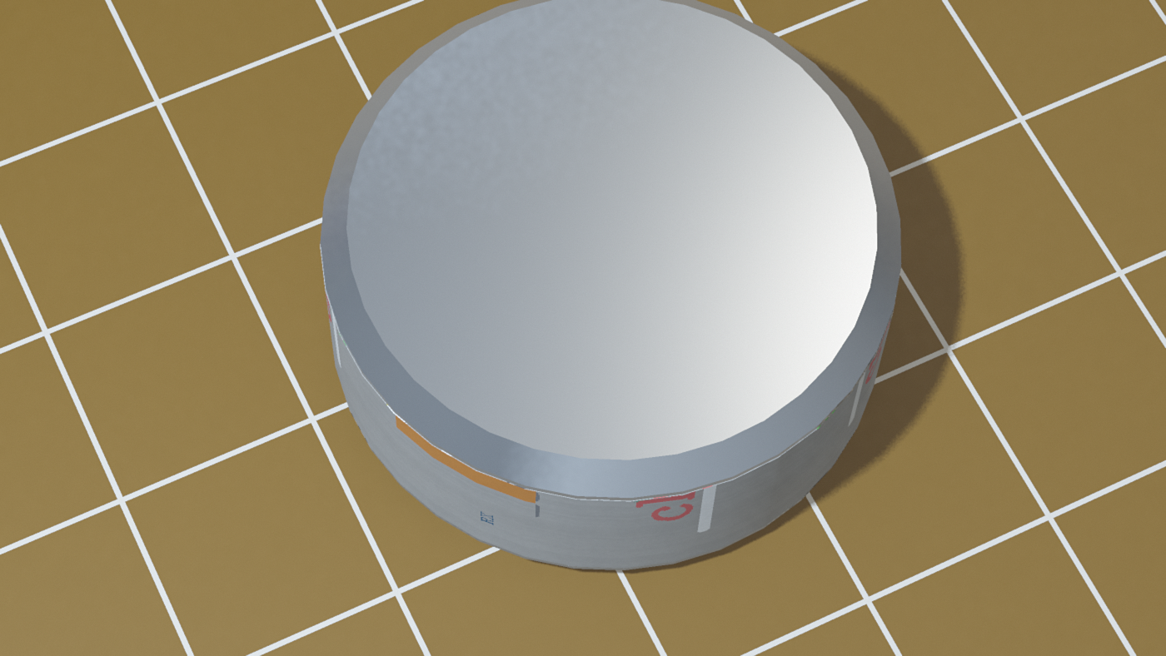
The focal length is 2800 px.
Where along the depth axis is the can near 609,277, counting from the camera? 40.1 cm
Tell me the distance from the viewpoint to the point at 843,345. 39.7 cm
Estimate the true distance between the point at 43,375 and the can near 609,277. 9.3 cm
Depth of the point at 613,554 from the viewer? 40.9 cm
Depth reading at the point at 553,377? 39.4 cm
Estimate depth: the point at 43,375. 43.1 cm
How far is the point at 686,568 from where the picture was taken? 41.9 cm
